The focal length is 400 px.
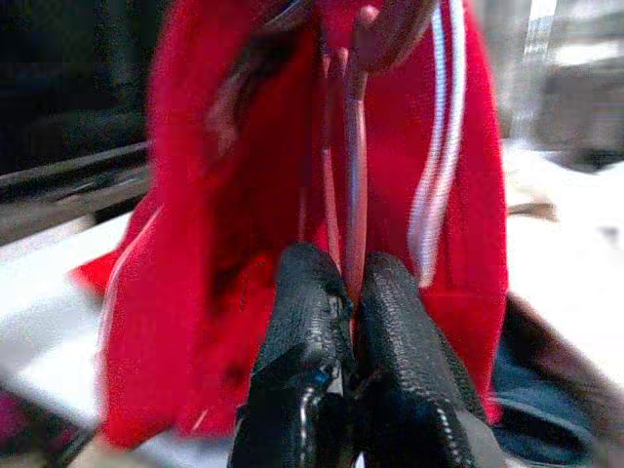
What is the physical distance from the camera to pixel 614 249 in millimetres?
253

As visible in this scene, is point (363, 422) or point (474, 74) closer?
point (363, 422)

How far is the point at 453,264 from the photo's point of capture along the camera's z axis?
11.2 centimetres

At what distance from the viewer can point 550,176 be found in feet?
1.083

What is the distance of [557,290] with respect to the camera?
24.7 centimetres

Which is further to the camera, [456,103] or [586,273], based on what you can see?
[586,273]

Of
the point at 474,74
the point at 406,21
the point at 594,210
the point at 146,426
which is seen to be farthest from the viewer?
the point at 594,210

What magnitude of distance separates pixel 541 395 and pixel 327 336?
0.762 feet

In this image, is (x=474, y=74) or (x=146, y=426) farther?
(x=146, y=426)

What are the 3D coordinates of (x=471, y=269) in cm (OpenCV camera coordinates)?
(4.6, 1.1, 11.2)

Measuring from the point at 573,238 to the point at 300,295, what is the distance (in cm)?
27.7

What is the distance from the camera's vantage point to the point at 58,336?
386 millimetres

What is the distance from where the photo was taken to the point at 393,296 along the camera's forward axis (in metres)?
0.071

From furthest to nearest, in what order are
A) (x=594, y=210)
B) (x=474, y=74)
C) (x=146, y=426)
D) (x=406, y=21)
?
(x=594, y=210)
(x=146, y=426)
(x=474, y=74)
(x=406, y=21)

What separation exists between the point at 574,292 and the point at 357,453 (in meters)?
0.236

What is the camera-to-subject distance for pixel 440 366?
0.193 ft

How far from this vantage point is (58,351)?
1.205ft

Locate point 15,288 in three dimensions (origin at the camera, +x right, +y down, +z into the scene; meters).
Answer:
(-0.351, 0.069, 0.472)

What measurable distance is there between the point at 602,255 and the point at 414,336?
0.842ft

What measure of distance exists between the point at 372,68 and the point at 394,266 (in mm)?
38

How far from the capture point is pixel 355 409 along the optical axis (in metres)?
0.060

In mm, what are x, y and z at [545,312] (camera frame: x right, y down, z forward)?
(143, 50, 239)
